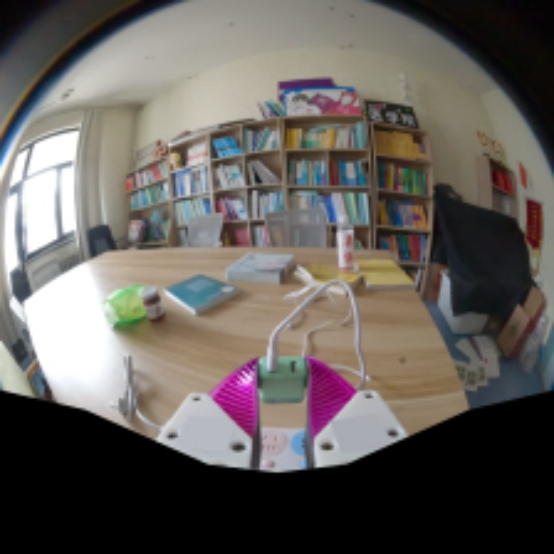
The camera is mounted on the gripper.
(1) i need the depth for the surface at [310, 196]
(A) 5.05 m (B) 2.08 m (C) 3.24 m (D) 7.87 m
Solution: B
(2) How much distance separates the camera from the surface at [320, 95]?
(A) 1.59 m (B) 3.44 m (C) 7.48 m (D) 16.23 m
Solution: A
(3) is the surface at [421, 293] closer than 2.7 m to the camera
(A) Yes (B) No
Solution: A
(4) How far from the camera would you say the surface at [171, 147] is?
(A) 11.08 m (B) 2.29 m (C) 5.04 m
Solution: B
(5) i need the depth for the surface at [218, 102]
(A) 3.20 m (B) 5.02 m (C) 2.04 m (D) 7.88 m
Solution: C
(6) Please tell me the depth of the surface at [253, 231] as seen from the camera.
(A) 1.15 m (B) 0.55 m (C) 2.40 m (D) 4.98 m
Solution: C
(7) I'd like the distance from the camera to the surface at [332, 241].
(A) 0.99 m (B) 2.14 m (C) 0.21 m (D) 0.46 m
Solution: B
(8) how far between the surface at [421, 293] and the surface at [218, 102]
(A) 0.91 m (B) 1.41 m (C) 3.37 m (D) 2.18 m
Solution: C
